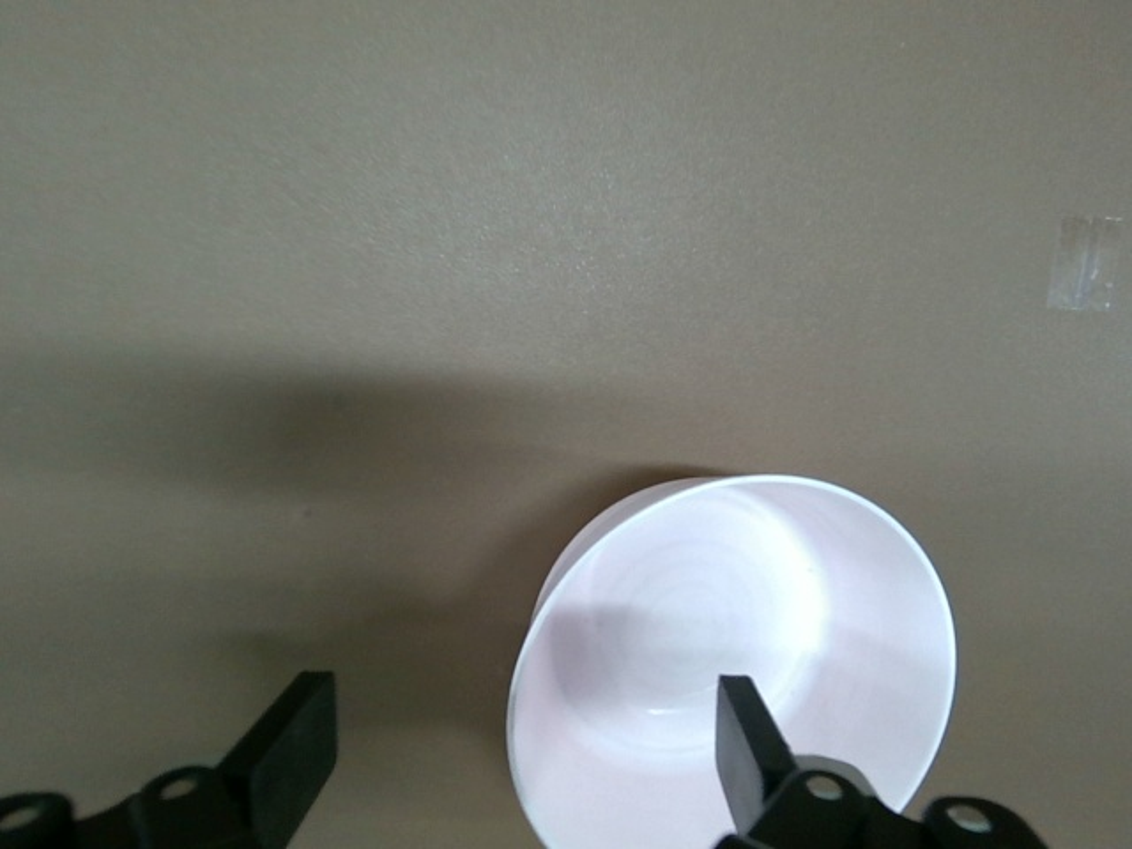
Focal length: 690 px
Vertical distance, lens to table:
18.6 cm
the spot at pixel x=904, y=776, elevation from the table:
4.0 cm
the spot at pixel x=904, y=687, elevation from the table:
3.3 cm
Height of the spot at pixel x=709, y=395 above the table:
0.0 cm
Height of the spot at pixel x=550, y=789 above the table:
2.9 cm
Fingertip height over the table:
3.7 cm
